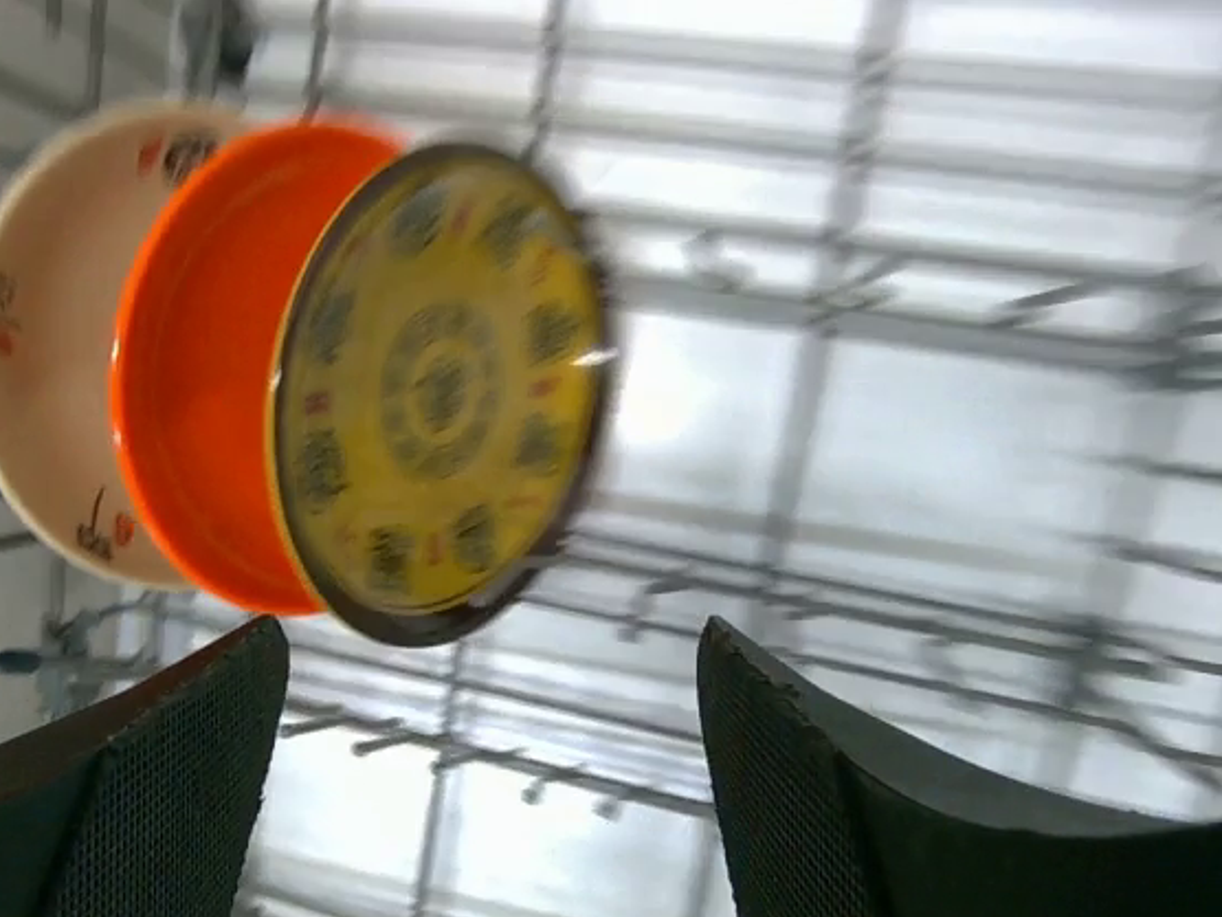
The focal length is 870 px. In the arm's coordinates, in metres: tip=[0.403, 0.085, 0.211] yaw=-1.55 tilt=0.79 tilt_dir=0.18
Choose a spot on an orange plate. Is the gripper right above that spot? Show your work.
Orange plate: at (220, 260)
Going straight down, the gripper lands at: (589, 524)
Offset right in the image ≈ -0.089 m
Offset up in the image ≈ 0.080 m
Image right, in the arm's axes = (cos(yaw), sin(yaw)) = (cos(-1.55), sin(-1.55)) = (0.021, -1.000)
Image up, in the arm's axes = (-sin(yaw), cos(yaw)) = (1.000, 0.021)
Move = offset right × image right + offset up × image up = -0.089 × (0.021, -1.000) + 0.080 × (1.000, 0.021) = (0.078, 0.091) m
Goal = tip + move = (0.403, 0.085) + (0.078, 0.091) = (0.481, 0.176) m
Length of the move = √(0.078² + 0.091²) = 0.120 m
Lined up (within 0.02 m)? 0.120 ≥ 0.02, so no
